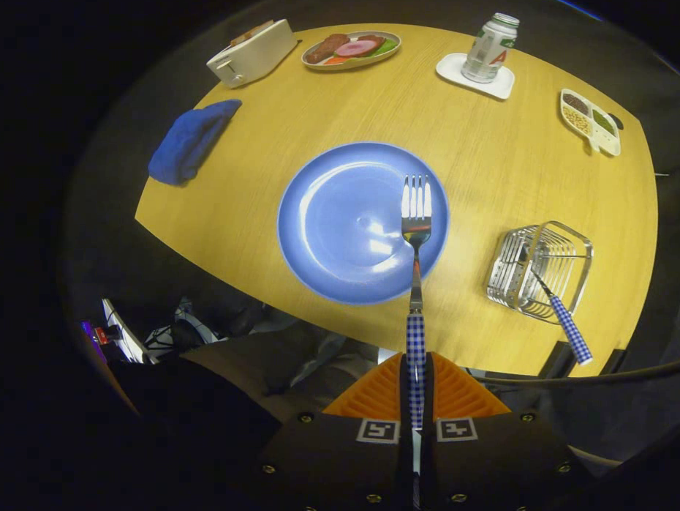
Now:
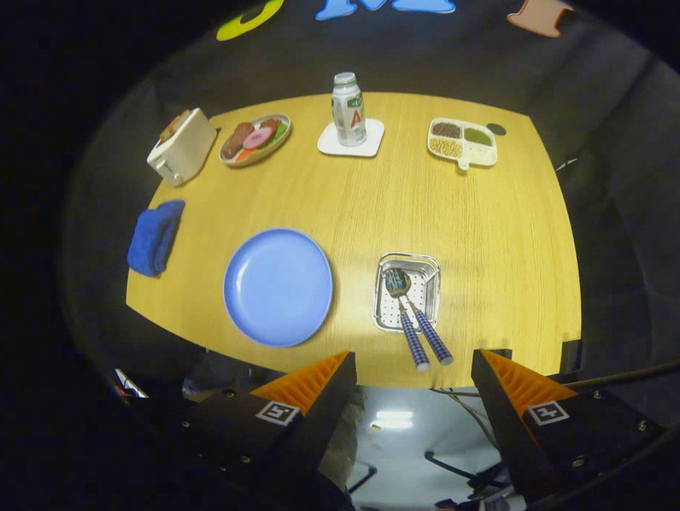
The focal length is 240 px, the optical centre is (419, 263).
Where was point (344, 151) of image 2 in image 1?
[468, 83]
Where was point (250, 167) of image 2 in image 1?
[341, 73]
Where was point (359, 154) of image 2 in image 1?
[487, 92]
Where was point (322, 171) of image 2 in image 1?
[439, 95]
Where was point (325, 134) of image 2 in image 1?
[445, 61]
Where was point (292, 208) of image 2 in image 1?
[397, 126]
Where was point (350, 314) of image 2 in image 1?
[447, 273]
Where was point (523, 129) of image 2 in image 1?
[635, 132]
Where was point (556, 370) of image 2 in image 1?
[599, 373]
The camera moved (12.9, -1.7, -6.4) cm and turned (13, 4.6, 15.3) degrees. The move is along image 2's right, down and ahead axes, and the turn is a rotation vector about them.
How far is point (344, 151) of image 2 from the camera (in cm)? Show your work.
In image 1: (468, 83)
Lens distortion: too large to triangulate
Estimated depth ≈ 42.2 cm
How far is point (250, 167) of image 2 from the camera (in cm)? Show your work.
In image 1: (341, 73)
Lens distortion: too large to triangulate
Estimated depth ≈ 39.5 cm
